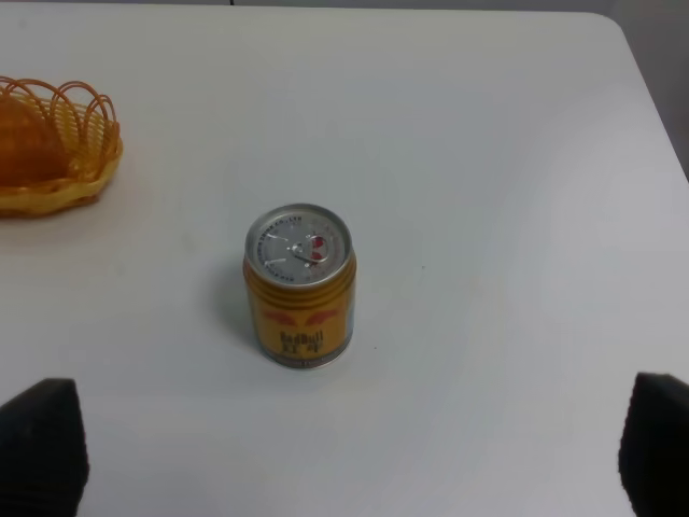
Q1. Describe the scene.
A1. A gold Red Bull can stands on a plain white table. At the left edge is part of a yellow woven basket with something orange-brown inside. Dark gripper fingers show at the lower left and right edges.

Q2. I need to know which is nearer the camera, the spot at x=22, y=151 or the surface at x=174, y=476.
A2. the surface at x=174, y=476

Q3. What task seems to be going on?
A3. The gripper seems to be approaching a drink can, perhaps to pick it up.

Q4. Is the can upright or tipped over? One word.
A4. Upright

